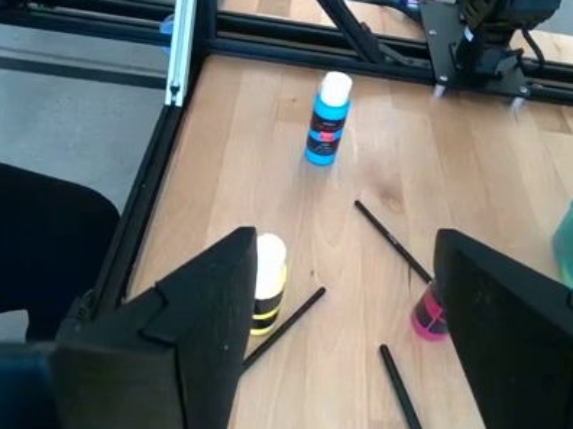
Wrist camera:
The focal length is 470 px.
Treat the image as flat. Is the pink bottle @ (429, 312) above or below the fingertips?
Below
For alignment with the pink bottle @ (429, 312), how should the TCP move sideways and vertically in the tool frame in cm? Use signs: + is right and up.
(8.3, -17.6)
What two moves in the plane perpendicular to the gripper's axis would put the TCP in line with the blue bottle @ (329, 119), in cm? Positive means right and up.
(1.0, -5.8)
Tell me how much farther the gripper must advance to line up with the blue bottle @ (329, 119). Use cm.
34.0
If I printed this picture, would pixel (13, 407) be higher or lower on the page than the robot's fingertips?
Lower
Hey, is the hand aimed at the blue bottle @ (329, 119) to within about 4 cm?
No
